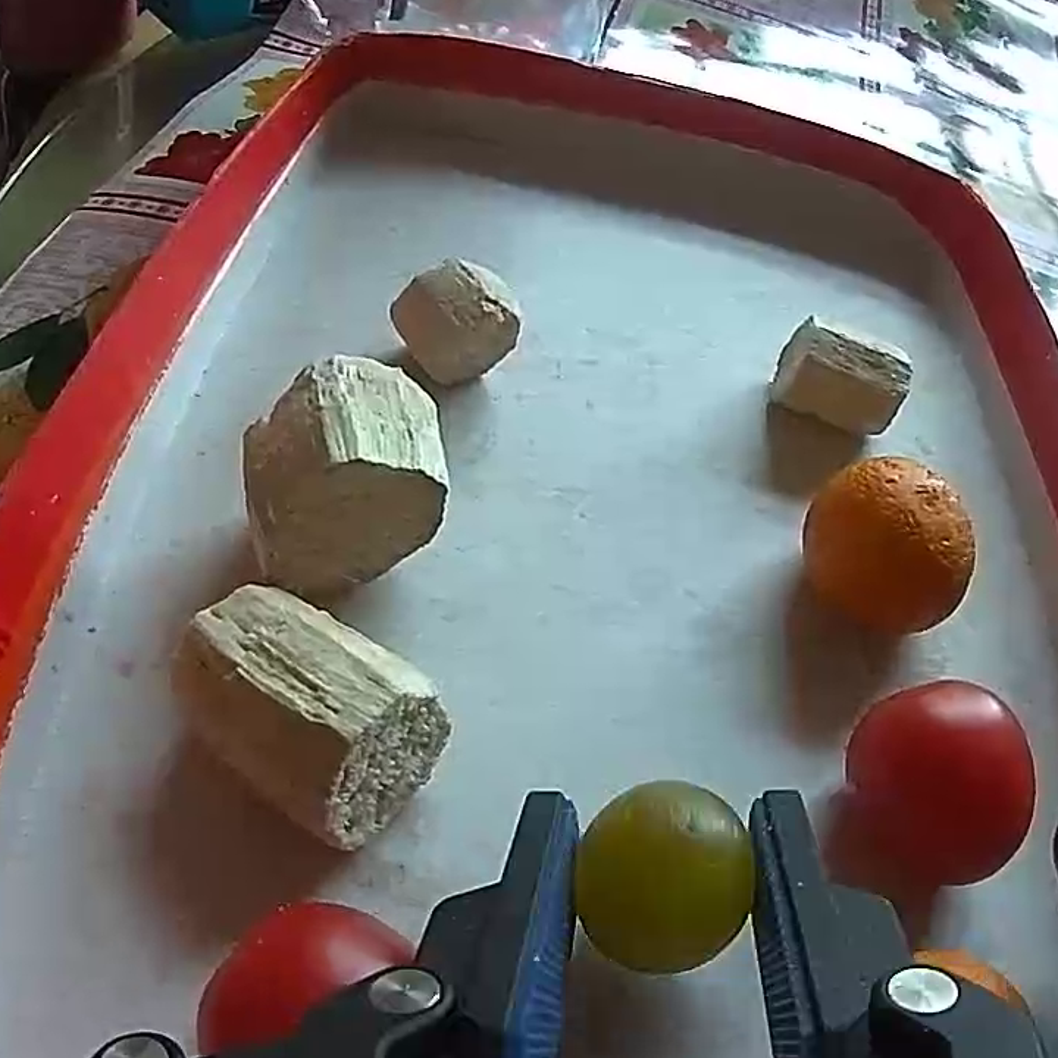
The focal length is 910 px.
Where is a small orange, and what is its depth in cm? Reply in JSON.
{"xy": [888, 532], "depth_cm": 16.0}
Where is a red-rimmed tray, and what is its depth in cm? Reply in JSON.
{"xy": [55, 877], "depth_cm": 10.7}
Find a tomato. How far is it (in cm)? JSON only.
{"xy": [936, 764], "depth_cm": 13.4}
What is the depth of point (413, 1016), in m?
0.07
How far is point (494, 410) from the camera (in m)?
0.19
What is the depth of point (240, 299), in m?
0.18
